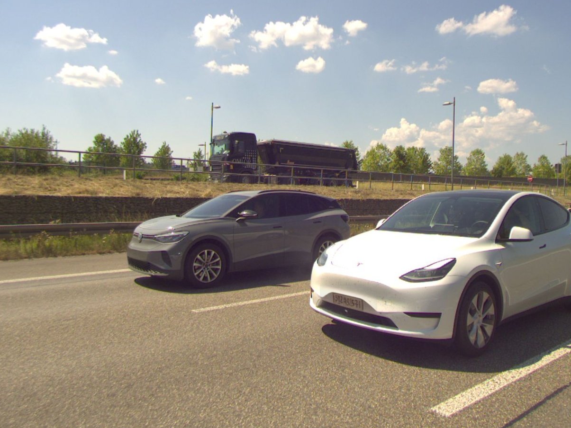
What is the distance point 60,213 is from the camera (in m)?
14.7

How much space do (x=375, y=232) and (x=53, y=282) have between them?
5.67 metres

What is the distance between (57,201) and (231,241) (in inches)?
347

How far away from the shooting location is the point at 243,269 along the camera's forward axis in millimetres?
8306

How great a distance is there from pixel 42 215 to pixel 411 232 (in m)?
12.5

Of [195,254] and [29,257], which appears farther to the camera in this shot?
[29,257]

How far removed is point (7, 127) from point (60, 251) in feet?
108

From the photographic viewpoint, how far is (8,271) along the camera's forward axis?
9535mm

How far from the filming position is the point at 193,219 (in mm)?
8506

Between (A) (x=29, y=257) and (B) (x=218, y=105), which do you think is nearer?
(A) (x=29, y=257)

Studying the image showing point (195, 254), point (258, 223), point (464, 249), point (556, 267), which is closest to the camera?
point (464, 249)

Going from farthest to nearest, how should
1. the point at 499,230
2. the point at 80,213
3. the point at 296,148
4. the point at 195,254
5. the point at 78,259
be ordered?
the point at 296,148
the point at 80,213
the point at 78,259
the point at 195,254
the point at 499,230

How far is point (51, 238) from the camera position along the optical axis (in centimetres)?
1221

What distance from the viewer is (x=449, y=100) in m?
32.2

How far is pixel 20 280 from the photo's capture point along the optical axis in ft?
27.6

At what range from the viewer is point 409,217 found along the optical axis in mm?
6302

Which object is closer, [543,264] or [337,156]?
[543,264]

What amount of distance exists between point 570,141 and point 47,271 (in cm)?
5878

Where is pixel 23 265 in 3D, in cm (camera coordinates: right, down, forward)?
(-559, 105, 1027)

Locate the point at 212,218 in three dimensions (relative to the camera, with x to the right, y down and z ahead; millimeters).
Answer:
(-1296, 62, 8395)

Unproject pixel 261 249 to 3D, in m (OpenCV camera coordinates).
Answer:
(-0.43, 0.61, 8.44)

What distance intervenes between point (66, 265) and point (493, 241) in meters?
8.75

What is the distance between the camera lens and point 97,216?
50.5 ft
